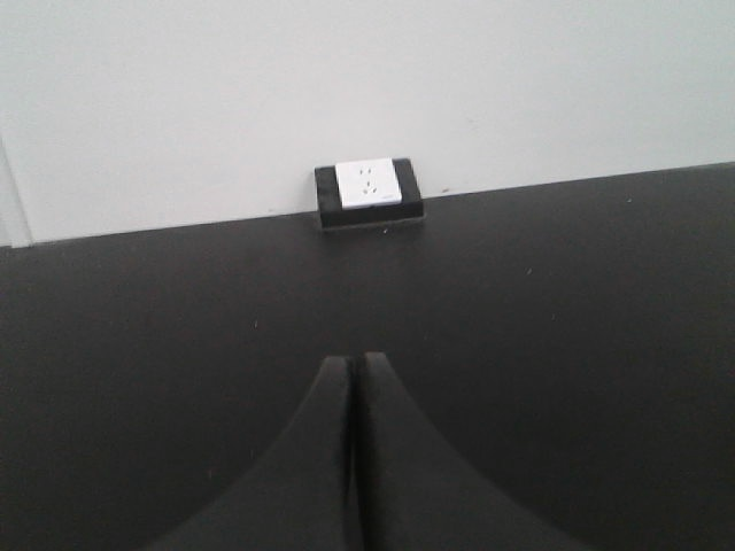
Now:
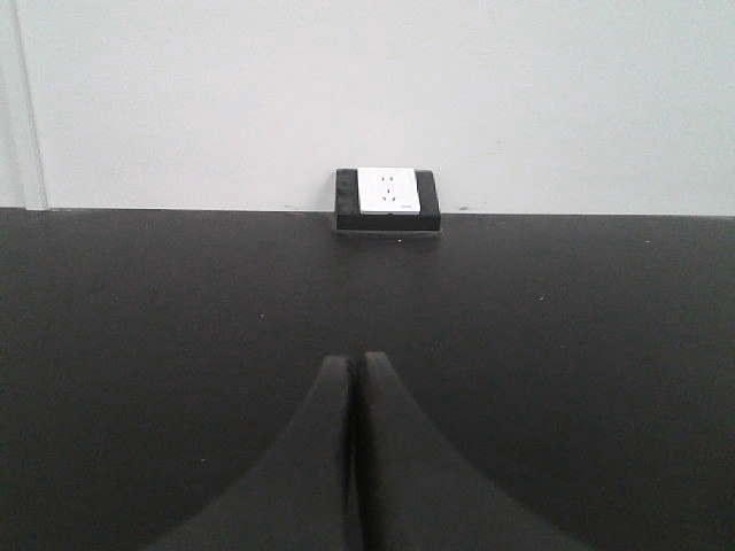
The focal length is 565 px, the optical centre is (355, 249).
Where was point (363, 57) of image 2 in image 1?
[326, 54]
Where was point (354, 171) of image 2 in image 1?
[332, 168]
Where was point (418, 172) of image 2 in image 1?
[396, 161]
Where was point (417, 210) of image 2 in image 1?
[399, 199]
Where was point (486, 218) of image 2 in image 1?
[469, 198]
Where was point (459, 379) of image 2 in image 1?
[453, 362]
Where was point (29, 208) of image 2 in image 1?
[14, 245]
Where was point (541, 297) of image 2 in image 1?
[528, 270]
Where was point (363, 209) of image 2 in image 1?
[345, 204]
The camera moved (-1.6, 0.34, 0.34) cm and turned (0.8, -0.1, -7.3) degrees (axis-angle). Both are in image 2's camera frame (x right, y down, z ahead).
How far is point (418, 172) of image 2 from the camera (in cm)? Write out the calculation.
Match in image 1: (396, 161)
Lens distortion: small
With the camera's turn undone = (396, 161) rotated by (-0.8, 0.1, 7.3) degrees = (407, 175)
Shift in x = 407 - 418 = -11 px
Pixels from centre = 407 - 355 = 52 px
Depth = (focal length * move right - pixels from centre * move ahead) / shift = (565 * (-1.6) - 52 * 0.34) / (-11) = (-904 - 17.68) / (-11) = -921.68 / (-11) = 83.8 cm
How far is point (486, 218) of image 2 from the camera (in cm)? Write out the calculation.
Match in image 1: (469, 198)
Lens distortion: small
With the camera's turn undone = (469, 198) rotated by (-0.8, 0.1, 7.3) degrees = (475, 221)
Shift in x = 475 - 486 = -11 px
Pixels from centre = 475 - 355 = 120 px
Depth = (focal length * move right - pixels from centre * move ahead) / shift = (565 * (-1.6) - 120 * 0.34) / (-11) = (-904 - 40.8) / (-11) = -944.8 / (-11) = 85.9 cm
